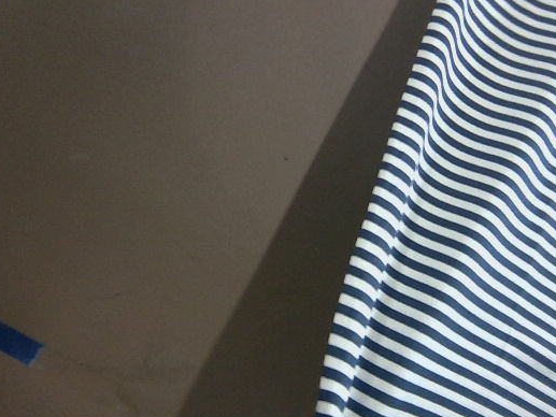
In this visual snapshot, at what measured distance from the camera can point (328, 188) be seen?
211 mm

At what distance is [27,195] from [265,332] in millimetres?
113

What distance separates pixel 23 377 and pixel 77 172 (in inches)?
3.37

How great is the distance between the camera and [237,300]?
0.679 feet

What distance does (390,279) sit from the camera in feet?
0.618

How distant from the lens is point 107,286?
0.205 m

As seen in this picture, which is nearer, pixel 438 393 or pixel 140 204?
pixel 438 393

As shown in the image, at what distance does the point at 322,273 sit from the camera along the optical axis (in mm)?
209

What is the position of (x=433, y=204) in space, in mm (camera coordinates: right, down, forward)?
(61, -1, 196)

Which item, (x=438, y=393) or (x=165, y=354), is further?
(x=165, y=354)

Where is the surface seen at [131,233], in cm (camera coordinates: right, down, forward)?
(-6.0, 1.0, 20.7)

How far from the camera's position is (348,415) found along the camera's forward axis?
6.86 inches

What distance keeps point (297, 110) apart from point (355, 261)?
0.234 ft

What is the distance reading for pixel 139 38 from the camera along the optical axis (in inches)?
8.33

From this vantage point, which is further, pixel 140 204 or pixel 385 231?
pixel 140 204

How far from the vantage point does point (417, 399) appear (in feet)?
0.590

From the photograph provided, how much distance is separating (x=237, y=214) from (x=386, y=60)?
92 millimetres

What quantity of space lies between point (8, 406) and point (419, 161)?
19.1 cm

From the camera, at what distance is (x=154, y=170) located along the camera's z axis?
0.209 m

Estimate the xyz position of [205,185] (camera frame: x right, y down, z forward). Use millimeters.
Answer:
(-30, -10, 209)

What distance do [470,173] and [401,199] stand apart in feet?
0.108
